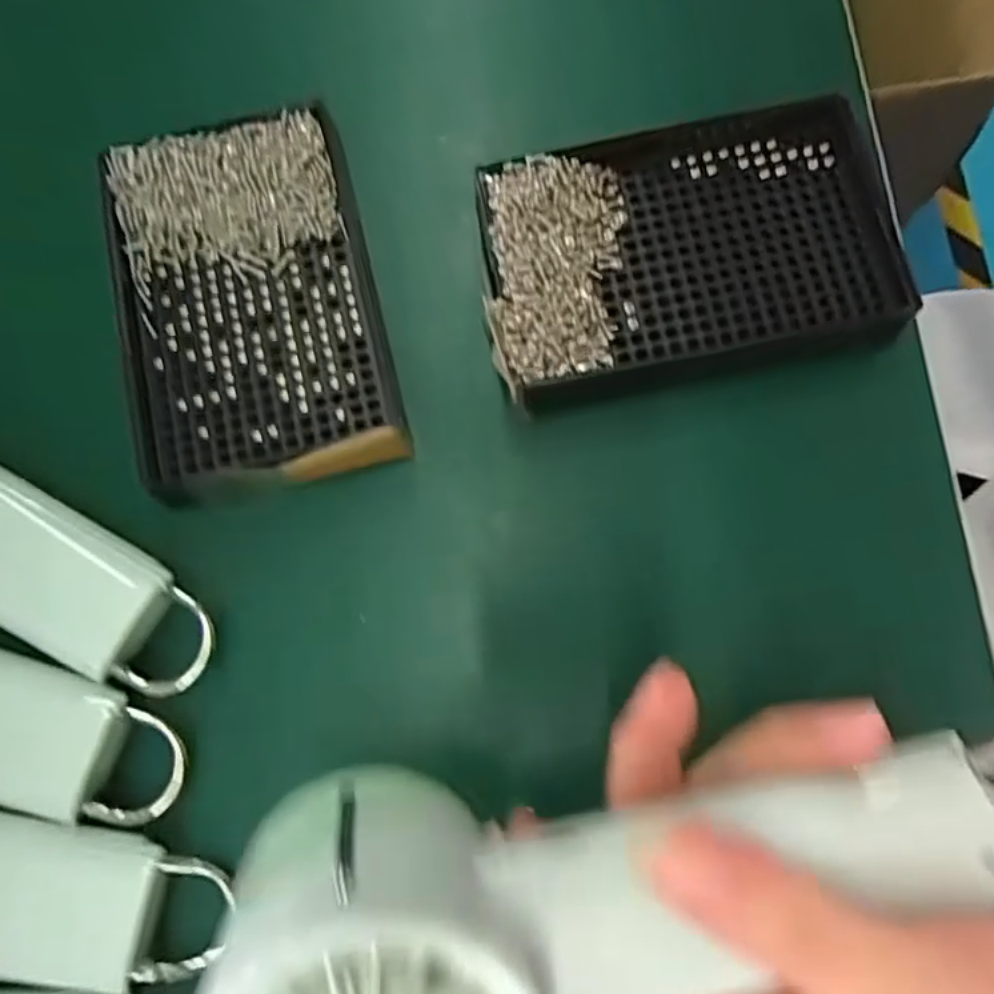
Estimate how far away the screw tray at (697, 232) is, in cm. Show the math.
Endpoints: (486, 297), (891, 209)
Physical span ≈ 14.8 cm
Span in pixels = √((891 − 486)² + (297 − 209)²) = 414 px
Focal length ≈ 760 px
Depth = focal length × physical span / span in pixels = 760 × 14.8 / 414 = 27.2 cm
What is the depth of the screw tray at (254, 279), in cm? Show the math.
Endpoints: (205, 126), (280, 482)
Physical span ≈ 13.1 cm
Span in pixels = √((280 − 205)² + (482 − 126)²) = 364 px
Depth = focal length × physical span / span in pixels = 760 × 13.1 / 364 = 27.4 cm
